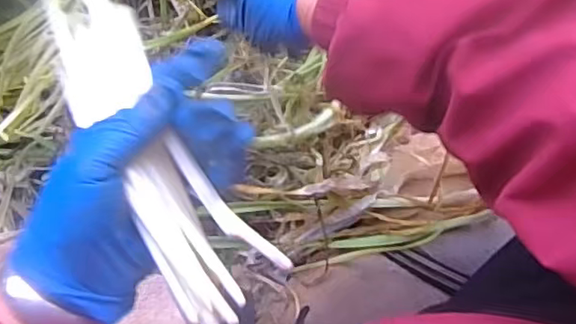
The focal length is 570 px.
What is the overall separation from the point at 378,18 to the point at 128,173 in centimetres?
14.0

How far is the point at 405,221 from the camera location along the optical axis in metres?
0.45

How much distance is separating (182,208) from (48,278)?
0.220 feet

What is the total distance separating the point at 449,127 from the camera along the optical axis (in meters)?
0.28

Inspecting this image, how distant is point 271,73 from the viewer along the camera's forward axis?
1.680 ft

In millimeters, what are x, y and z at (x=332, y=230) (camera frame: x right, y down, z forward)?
(31, 50, 455)

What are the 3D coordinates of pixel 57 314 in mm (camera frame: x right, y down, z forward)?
(-105, 68, 255)

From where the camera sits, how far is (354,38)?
0.28m

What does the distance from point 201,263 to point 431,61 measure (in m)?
0.14

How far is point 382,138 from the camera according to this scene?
50.1 cm

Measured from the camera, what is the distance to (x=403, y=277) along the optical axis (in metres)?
0.46

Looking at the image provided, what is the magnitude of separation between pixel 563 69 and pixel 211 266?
17.5cm

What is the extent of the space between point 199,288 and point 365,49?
13.8 cm

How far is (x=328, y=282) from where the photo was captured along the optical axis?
0.46 metres

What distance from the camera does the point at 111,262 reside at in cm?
25.1

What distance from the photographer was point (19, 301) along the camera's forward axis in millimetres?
244

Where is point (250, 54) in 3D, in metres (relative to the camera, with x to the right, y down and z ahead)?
(-0.035, -0.096, 0.498)
